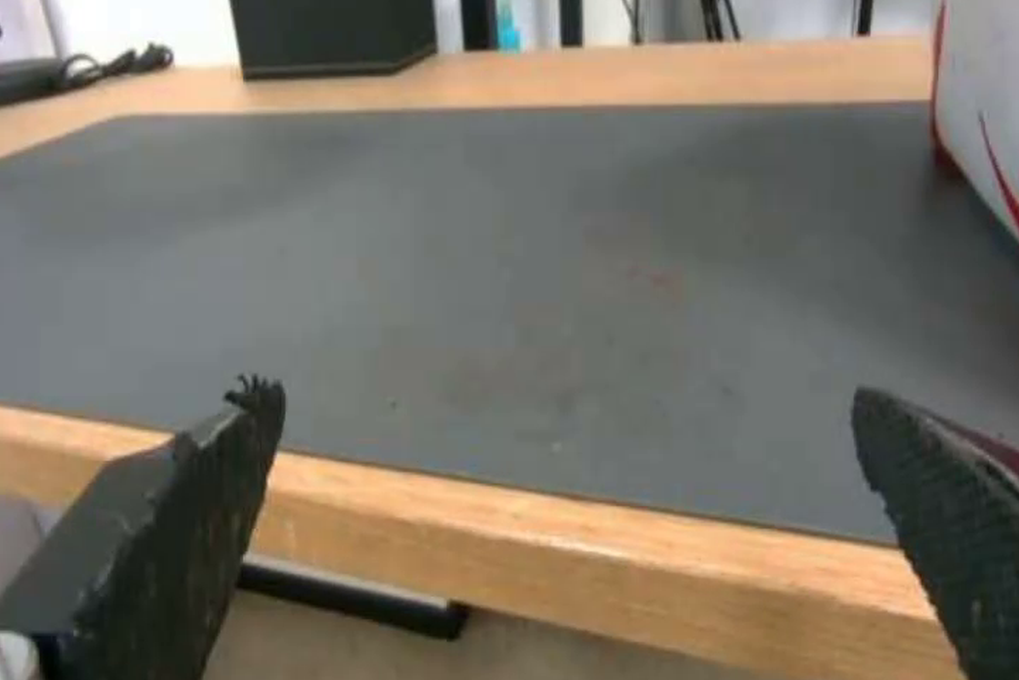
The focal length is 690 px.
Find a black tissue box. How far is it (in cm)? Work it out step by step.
Pixel: (332, 13)
Edge pixels: (235, 26), (432, 4)
Size in the image = sqrt((432 - 235)^2 + (26 - 4)^2) = 198 px
Real size ≈ 22.9 cm
Distance from the camera = focal length * real size / size in the image = 690 * 22.9 / 198 = 79.8 cm
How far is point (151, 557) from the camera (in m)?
0.088
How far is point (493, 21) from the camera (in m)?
1.012
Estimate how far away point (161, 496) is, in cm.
9.2
